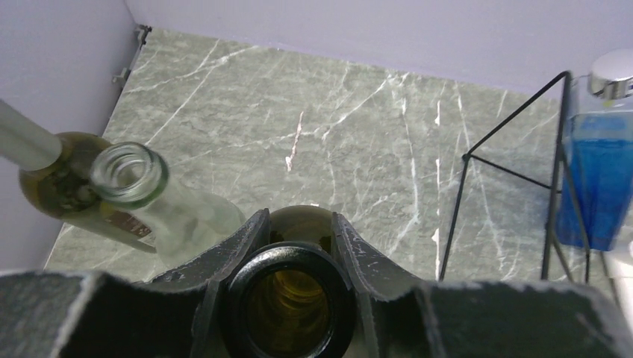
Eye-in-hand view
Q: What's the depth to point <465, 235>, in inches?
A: That's 18.2 in.
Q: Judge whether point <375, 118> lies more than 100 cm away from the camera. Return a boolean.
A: False
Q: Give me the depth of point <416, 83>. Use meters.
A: Estimated at 0.553 m.
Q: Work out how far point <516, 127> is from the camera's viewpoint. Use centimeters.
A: Looks like 53.7 cm.
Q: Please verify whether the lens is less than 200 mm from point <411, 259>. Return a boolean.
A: False
